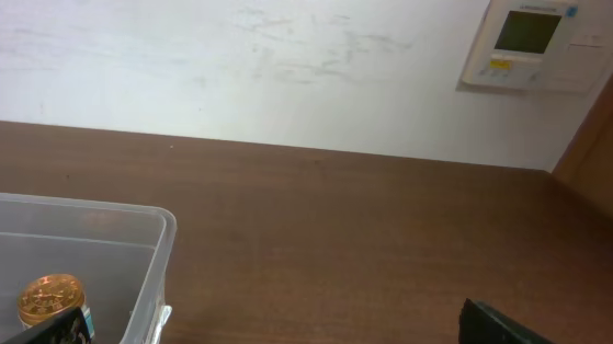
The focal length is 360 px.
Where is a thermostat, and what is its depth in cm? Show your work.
Location: (526, 31)
Edges: (476, 37), (566, 46)
Span in the image = √((566 - 476)² + (46 - 37)²) = 90 px
Real span ≈ 14.0 cm
Depth = focal length · real span / span in the image = 360 · 14.0 / 90 = 56.0 cm
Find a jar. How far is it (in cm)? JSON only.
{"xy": [54, 294], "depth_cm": 23.7}
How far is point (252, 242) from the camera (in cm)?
39.6
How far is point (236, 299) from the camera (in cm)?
32.5
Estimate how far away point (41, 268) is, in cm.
28.3
